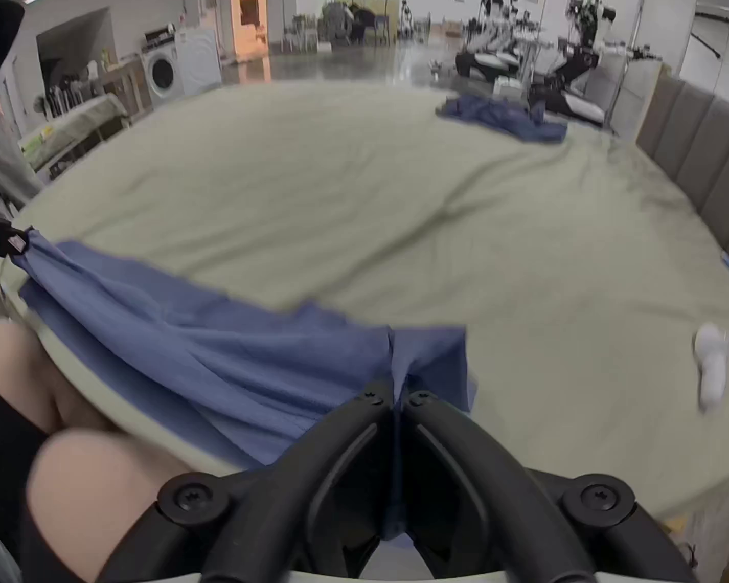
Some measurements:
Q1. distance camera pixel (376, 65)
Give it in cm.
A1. 342.4 cm.

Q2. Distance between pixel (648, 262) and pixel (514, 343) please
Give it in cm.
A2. 32.4 cm.

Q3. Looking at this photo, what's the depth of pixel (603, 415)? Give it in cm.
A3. 19.5 cm.

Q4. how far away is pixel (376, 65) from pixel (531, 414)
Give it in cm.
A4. 469.8 cm.

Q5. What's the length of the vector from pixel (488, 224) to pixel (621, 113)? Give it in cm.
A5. 338.3 cm.

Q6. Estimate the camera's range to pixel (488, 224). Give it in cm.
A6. 36.0 cm.

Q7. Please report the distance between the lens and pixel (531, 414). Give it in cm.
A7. 20.8 cm.

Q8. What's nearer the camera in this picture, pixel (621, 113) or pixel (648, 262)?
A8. Pixel (648, 262).

